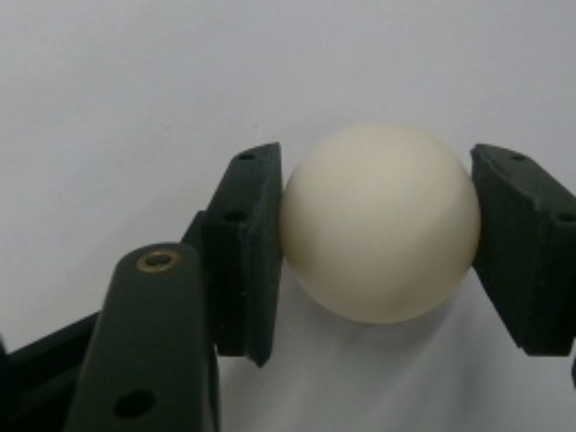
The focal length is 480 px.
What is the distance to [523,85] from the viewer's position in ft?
0.45

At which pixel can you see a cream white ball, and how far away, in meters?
(379, 227), 0.075 meters

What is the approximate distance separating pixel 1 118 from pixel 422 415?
12.6 centimetres

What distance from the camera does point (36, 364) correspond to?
0.07 metres

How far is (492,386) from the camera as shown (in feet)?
0.34

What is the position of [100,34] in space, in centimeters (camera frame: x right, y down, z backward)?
(-5.2, -5.1, -14.2)

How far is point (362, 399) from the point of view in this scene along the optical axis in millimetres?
105

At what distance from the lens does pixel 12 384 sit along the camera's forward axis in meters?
0.07

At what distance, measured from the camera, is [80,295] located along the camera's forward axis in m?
0.11

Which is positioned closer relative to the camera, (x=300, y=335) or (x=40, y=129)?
(x=300, y=335)

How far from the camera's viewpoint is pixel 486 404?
104mm

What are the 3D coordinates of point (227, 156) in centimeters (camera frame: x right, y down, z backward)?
(-1.5, -1.5, -12.7)

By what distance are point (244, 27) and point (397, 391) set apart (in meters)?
0.11

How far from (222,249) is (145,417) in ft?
0.11

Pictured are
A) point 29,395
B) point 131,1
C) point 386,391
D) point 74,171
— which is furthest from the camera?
point 131,1

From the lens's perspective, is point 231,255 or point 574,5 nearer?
point 231,255

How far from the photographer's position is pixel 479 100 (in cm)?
13.5

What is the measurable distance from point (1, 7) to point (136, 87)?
4.7 cm
